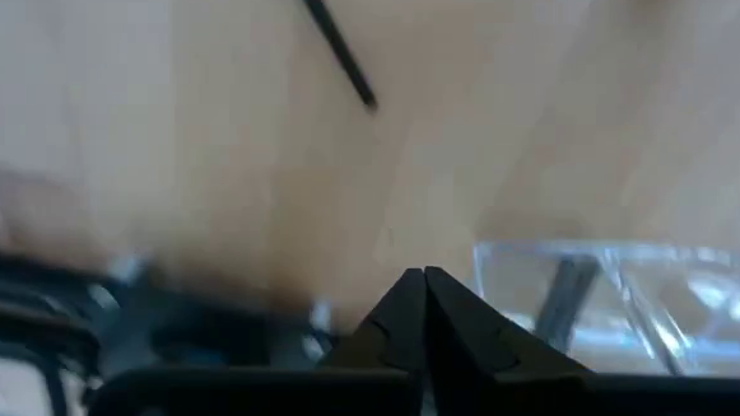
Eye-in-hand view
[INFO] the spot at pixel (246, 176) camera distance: 0.165 m.
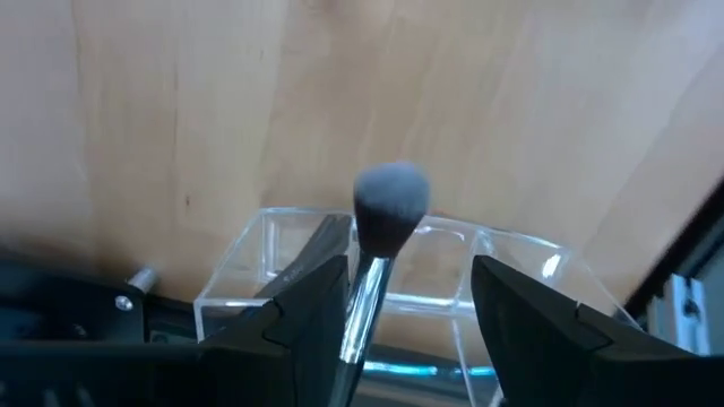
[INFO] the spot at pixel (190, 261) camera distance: 0.222 m.
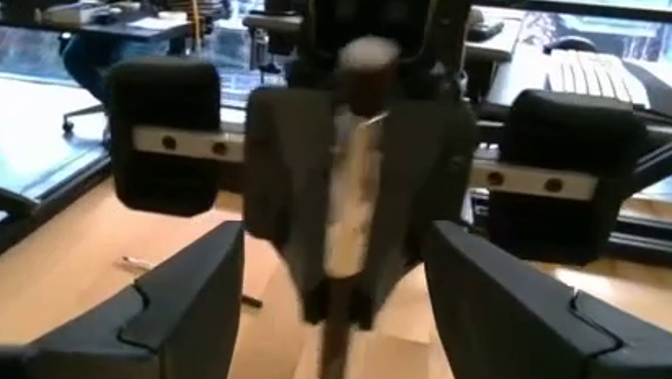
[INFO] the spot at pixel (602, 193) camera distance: 0.202 m.
